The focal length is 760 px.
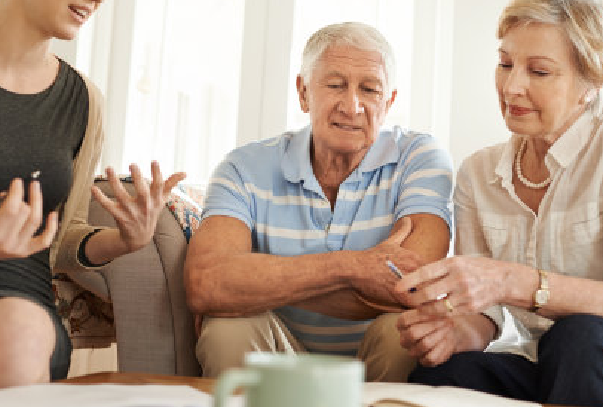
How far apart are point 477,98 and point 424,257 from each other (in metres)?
1.72

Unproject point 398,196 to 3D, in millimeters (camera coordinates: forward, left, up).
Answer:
(1672, -215, 15)

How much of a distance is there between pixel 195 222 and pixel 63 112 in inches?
17.1

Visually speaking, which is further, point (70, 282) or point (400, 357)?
point (70, 282)

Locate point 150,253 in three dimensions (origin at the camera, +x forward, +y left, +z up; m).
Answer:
(1.63, 0.32, -0.11)

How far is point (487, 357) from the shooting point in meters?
1.37

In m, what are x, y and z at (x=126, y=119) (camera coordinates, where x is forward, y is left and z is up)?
(3.51, 0.81, 0.39)

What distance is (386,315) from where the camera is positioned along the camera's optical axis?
1.52 metres

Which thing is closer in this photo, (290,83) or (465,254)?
(465,254)

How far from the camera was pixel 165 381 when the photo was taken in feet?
3.58

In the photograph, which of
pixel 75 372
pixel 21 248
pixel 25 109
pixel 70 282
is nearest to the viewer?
pixel 21 248

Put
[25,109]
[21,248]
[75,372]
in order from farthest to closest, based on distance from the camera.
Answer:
[75,372]
[25,109]
[21,248]

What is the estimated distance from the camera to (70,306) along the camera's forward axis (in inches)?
71.6

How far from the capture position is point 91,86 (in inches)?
62.3

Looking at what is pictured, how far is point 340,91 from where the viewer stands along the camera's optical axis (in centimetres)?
171

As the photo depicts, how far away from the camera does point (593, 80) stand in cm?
153

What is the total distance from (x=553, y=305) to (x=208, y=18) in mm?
2538

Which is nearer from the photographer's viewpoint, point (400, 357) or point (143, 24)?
point (400, 357)

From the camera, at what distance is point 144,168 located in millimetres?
3479

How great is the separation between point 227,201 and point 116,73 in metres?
2.12

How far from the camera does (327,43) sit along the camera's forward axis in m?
1.74

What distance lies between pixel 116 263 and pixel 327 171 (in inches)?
20.1

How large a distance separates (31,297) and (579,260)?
1021mm
